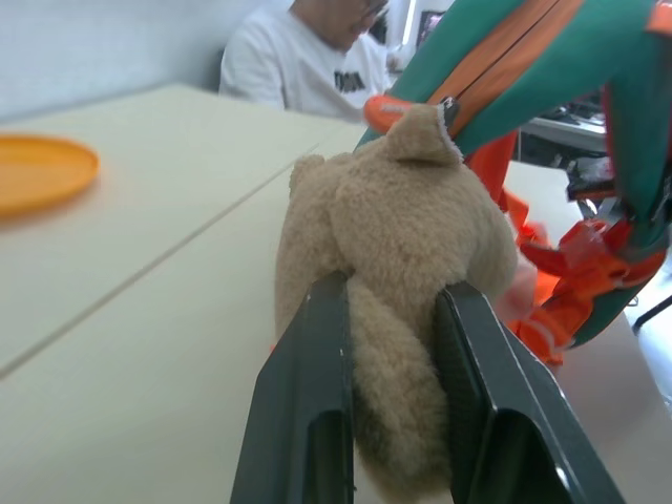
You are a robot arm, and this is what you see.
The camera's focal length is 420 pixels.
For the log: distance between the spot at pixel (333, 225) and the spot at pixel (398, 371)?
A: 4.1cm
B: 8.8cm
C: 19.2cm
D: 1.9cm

A: 4.1cm

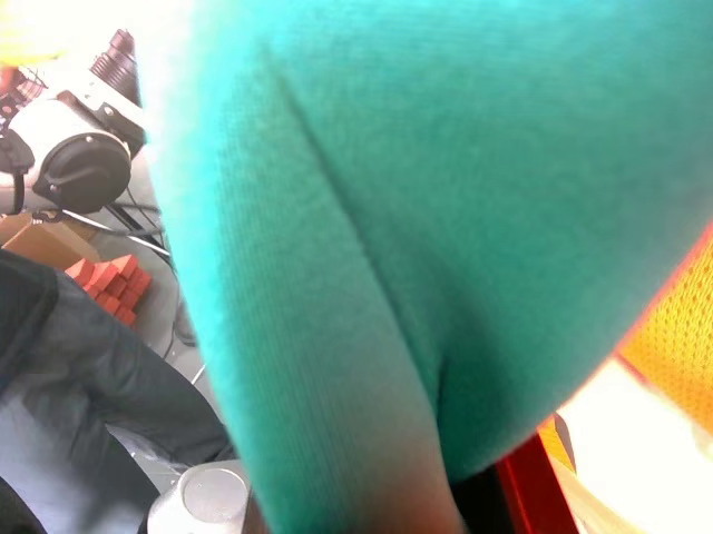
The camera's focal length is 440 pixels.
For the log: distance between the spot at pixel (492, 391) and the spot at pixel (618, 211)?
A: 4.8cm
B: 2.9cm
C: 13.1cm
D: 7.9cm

B: 2.9cm

